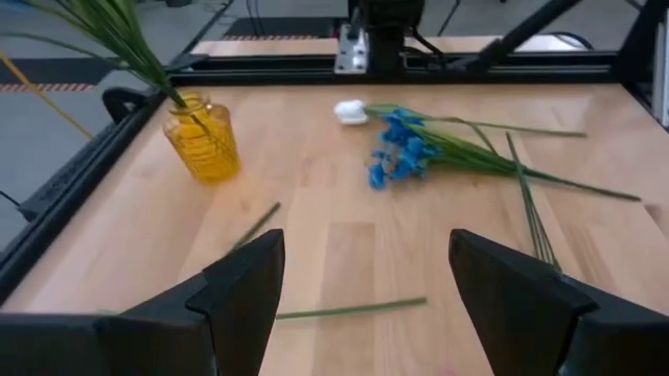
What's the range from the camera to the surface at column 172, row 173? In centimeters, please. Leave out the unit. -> 42.9
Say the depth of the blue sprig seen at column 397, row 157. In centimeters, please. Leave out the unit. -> 39.5
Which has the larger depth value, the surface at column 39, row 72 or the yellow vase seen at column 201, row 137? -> surface at column 39, row 72
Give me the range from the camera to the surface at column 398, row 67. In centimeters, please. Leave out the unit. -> 53.6
